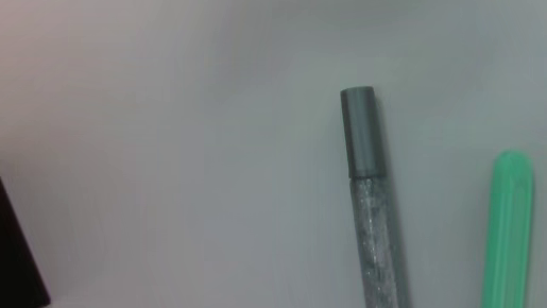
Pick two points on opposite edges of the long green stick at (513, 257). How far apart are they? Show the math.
True size ~ 1.3 cm
Endpoints: (486, 256), (528, 259)
Apparent size = sqrt((528 - 486)**2 + (259 - 256)**2) = 42 px
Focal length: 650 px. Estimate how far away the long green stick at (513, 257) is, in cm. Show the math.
Distance from the camera = focal length * true size / apparent size = 650 * 1.3 / 42 = 20.1 cm
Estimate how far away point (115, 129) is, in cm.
26.7
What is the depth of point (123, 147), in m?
0.265
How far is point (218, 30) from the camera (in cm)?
25.8
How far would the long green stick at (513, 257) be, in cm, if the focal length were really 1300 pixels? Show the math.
Distance from the camera = focal length * true size / apparent size = 1300 * 1.3 / 42 = 40.2 cm
